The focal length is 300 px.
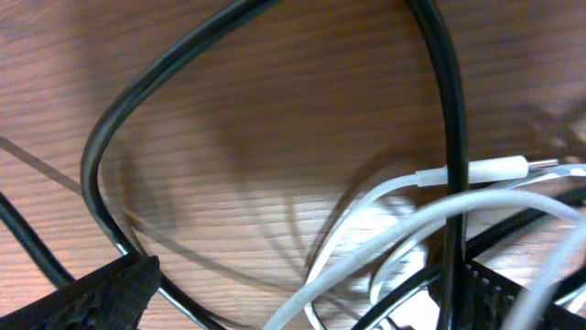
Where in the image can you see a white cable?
(399, 232)

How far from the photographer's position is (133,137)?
9.2cm

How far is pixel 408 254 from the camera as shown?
9.5 cm

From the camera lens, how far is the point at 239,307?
0.392 feet

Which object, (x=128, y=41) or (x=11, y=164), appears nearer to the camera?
(x=128, y=41)

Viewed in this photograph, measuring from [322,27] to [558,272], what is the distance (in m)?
0.100

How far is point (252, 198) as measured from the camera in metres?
0.096

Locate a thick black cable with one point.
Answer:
(102, 148)

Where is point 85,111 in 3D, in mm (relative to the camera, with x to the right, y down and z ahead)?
(-64, -16, 90)

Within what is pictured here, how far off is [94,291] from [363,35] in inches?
3.40

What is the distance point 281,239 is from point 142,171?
51mm

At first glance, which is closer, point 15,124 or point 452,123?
point 452,123

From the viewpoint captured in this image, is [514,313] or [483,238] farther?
[483,238]

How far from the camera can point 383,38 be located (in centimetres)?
7.0

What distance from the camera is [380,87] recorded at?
75mm

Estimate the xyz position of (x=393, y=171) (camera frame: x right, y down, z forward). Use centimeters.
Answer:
(2.8, 0.2, 8.5)

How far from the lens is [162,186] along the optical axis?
0.323 ft

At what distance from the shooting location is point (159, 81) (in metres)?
0.082

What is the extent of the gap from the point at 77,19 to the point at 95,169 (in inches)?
1.80
